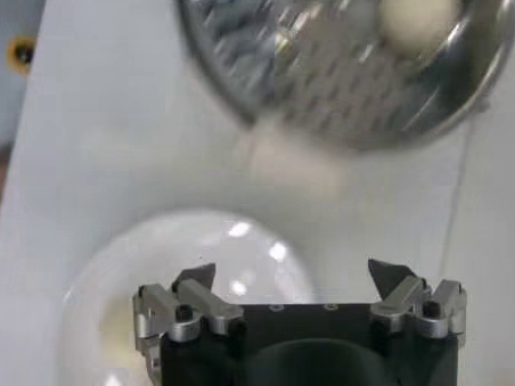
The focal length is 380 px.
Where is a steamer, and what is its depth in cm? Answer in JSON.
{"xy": [350, 51], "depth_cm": 36.3}
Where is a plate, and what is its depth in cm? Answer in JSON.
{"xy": [219, 252], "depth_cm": 46.8}
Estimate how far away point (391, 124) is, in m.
0.362
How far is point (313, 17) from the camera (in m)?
0.351
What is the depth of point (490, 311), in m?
0.592
